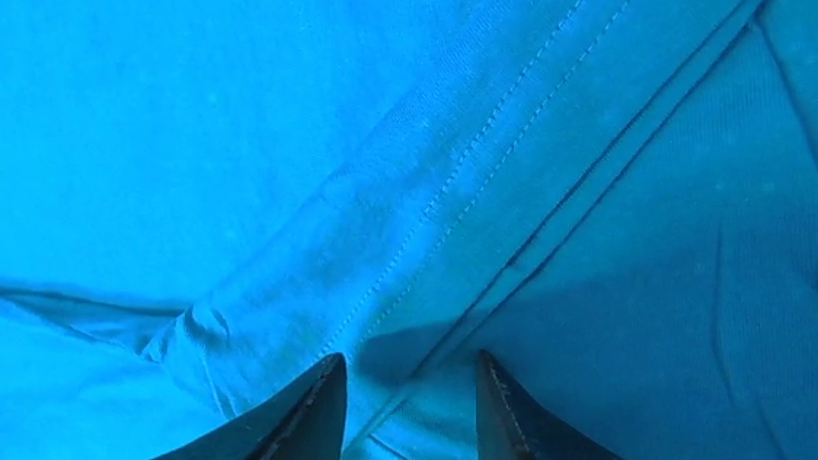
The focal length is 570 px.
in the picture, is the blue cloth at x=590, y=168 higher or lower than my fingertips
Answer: higher
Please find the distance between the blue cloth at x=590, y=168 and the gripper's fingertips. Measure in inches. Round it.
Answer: 3
